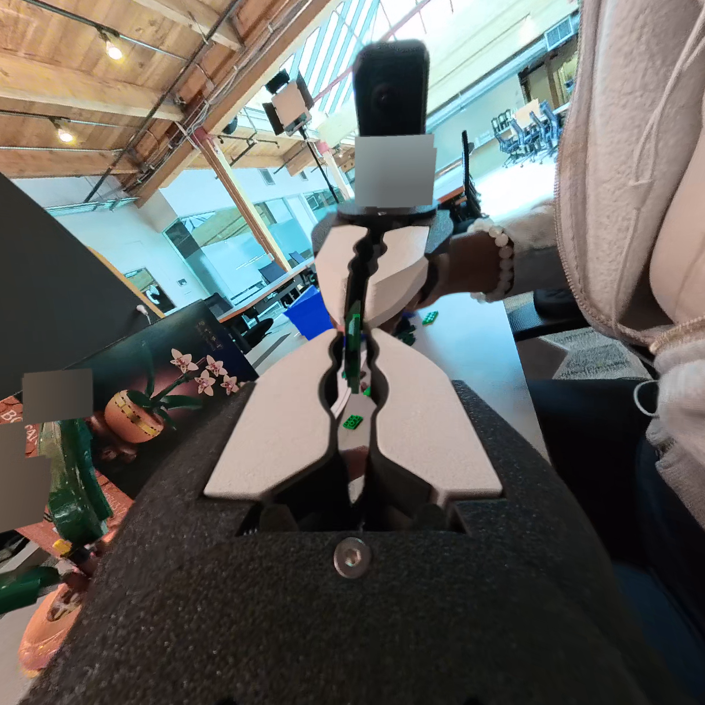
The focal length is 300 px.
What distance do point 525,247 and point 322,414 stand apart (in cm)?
26.7

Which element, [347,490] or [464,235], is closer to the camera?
[347,490]

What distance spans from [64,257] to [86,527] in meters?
0.464

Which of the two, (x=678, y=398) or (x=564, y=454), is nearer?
(x=678, y=398)

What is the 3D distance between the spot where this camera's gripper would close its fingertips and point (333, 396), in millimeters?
45

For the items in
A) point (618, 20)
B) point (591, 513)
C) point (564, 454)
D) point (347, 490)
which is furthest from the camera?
point (564, 454)

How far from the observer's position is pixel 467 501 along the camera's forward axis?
0.062 m

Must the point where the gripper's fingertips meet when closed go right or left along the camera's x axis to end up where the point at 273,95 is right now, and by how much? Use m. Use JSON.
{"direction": "left", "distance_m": 0.526}

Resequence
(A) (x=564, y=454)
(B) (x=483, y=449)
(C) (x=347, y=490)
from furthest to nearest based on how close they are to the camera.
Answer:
(A) (x=564, y=454), (C) (x=347, y=490), (B) (x=483, y=449)

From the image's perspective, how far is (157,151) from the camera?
14.569 ft

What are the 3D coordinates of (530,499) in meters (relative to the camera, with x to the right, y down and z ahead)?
(0.037, 0.031, 0.062)

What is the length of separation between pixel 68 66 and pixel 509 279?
15.794ft

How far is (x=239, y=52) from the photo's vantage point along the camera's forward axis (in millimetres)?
3569

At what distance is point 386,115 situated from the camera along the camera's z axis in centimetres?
18.4

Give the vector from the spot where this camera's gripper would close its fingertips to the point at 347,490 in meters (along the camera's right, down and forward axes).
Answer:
(-0.004, 0.112, 0.077)

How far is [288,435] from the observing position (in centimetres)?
7.6

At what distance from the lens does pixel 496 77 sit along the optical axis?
4.980 metres

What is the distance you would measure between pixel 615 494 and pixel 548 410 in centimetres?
9.4

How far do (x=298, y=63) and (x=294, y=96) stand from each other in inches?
141.56

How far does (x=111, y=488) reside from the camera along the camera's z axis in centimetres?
29.4

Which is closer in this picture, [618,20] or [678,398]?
[678,398]

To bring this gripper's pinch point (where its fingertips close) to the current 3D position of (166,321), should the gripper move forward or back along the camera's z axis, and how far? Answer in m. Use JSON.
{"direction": "forward", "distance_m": 0.248}

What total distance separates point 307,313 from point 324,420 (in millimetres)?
419

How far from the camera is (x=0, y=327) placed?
36.0 cm

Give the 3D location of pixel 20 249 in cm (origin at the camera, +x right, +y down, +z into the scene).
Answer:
(-46.5, -14.4, 41.4)

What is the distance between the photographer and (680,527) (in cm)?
19.6

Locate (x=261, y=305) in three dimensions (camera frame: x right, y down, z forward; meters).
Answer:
(-0.837, -0.430, 2.714)
